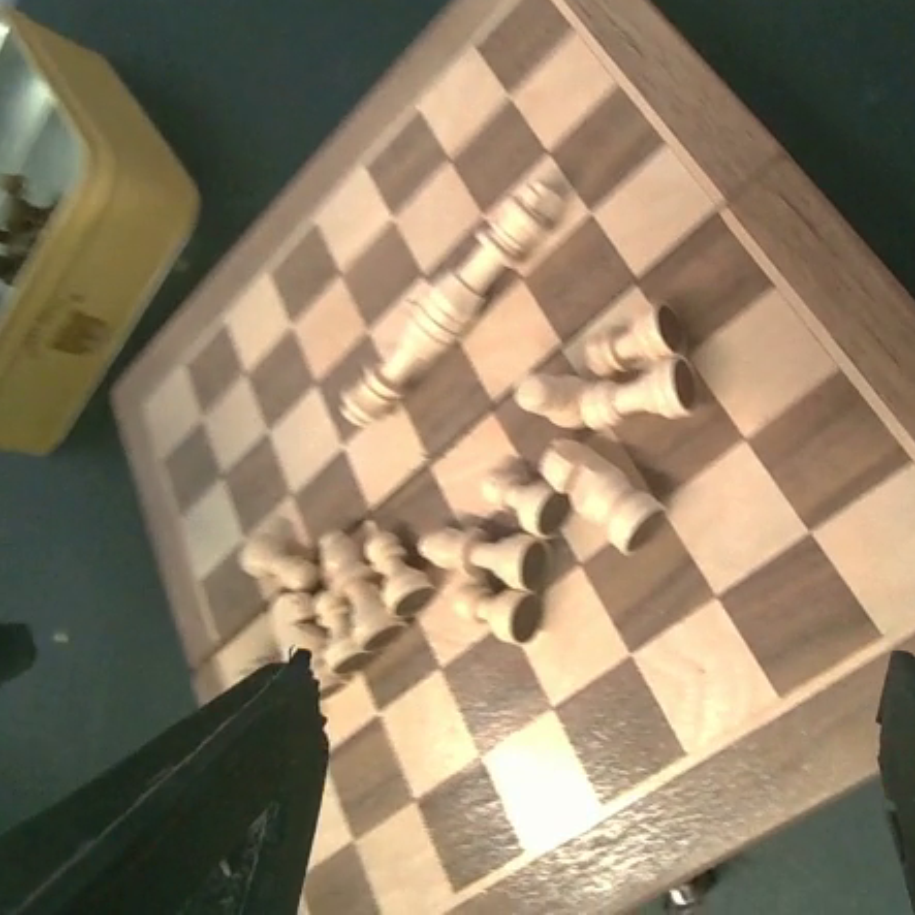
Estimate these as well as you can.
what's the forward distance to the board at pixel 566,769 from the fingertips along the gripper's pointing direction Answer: 9.3 centimeters
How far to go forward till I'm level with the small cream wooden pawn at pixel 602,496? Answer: 12.0 centimeters
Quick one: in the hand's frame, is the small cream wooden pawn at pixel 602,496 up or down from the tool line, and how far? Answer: down 4.4 centimeters
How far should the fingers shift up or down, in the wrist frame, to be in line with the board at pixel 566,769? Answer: down 11.9 centimeters
